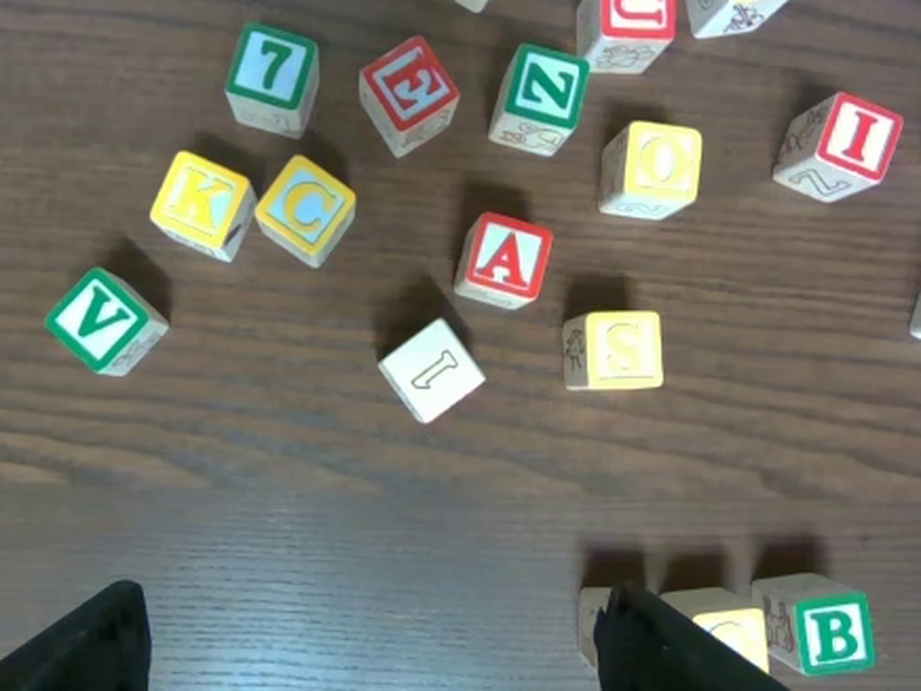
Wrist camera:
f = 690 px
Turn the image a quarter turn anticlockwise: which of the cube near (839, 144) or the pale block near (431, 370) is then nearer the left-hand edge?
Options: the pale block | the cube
the cube
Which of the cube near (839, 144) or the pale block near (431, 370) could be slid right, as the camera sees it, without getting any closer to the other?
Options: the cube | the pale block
the cube
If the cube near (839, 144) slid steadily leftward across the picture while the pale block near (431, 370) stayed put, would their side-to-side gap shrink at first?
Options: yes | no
yes
